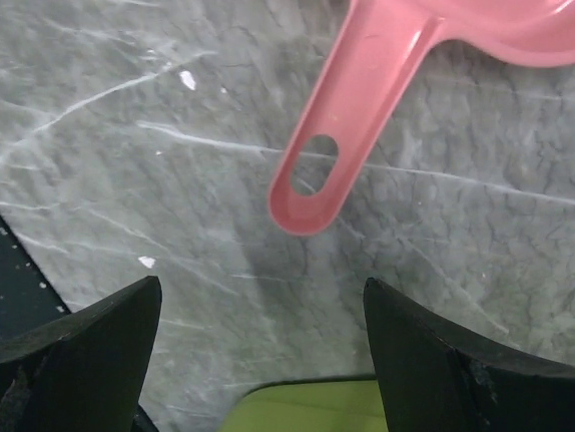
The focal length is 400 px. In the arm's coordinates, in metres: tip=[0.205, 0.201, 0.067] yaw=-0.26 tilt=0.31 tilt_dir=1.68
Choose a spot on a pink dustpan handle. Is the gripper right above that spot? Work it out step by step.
Pink dustpan handle: at (388, 35)
Where the gripper would land: (277, 212)
Error right in the image ≈ 0.039 m
Error up in the image ≈ 0.083 m
Image right, in the arm's axes = (cos(yaw), sin(yaw)) = (cos(-0.26), sin(-0.26)) = (0.966, -0.257)
Image up, in the arm's axes = (-sin(yaw), cos(yaw)) = (0.257, 0.966)
Move = error right × image right + error up × image up = 0.039 × (0.966, -0.257) + 0.083 × (0.257, 0.966) = (0.059, 0.070) m
Goal = tip + move = (0.205, 0.201) + (0.059, 0.070) = (0.264, 0.271) m
Distance to move = √(0.059² + 0.070²) = 0.092 m
Lined up (within 0.02 m)? 0.092 ≥ 0.02, so no
